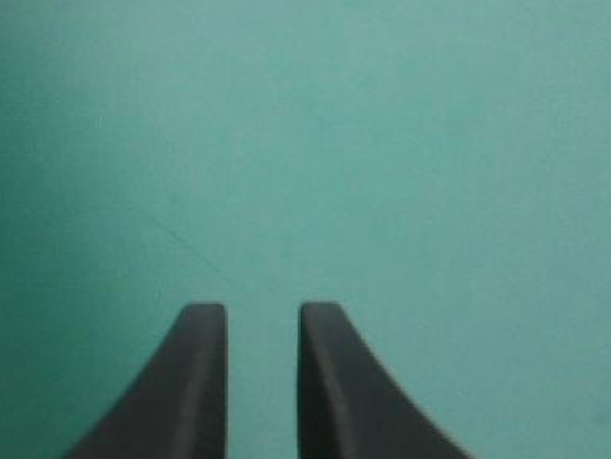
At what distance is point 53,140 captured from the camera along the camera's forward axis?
1.720ft

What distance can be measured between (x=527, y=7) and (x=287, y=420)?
0.359 metres

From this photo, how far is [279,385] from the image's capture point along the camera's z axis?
0.461 m

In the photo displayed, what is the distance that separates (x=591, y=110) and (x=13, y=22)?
1.391 feet

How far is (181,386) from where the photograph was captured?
3.59 inches

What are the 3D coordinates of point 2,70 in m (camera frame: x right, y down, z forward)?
(-0.218, -0.114, 0.547)

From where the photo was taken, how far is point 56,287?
479 millimetres

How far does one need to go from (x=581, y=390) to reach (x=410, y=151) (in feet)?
0.587

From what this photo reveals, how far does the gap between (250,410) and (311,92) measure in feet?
0.738

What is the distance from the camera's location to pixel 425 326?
0.481 meters

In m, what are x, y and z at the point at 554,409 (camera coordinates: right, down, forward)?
(0.139, 0.100, 0.464)

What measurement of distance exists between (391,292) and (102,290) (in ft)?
0.582

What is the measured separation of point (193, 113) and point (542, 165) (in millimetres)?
239

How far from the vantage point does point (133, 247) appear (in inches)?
19.42

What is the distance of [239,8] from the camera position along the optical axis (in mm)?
582

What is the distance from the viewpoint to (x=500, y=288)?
494mm

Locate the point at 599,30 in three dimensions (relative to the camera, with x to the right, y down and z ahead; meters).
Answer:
(0.218, -0.149, 0.588)

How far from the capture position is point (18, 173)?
0.512m
